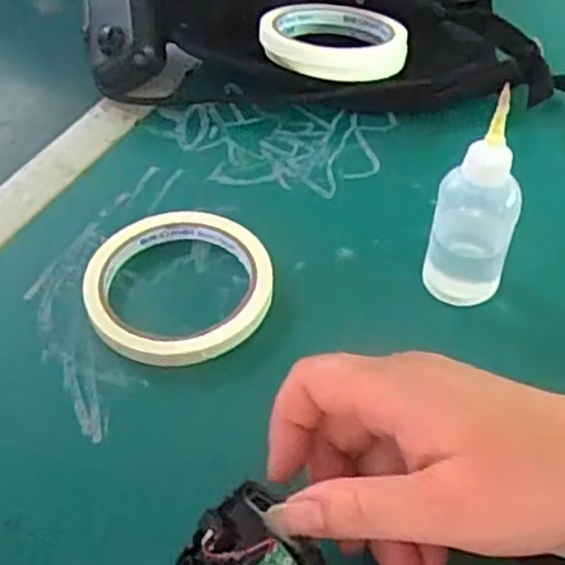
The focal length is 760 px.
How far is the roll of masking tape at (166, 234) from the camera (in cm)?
39.0
